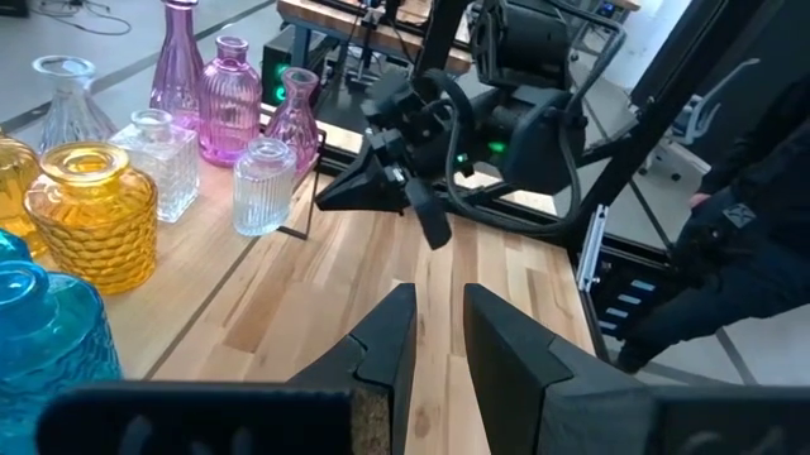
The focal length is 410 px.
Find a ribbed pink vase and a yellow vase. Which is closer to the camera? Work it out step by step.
Ribbed pink vase: pixel (229, 82), depth ≈ 40.0 cm
Yellow vase: pixel (91, 197), depth ≈ 25.5 cm
Compare the depths: 25.5 < 40.0
Closer: yellow vase
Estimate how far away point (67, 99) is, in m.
0.319
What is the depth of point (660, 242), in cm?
271.7
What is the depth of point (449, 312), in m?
0.582
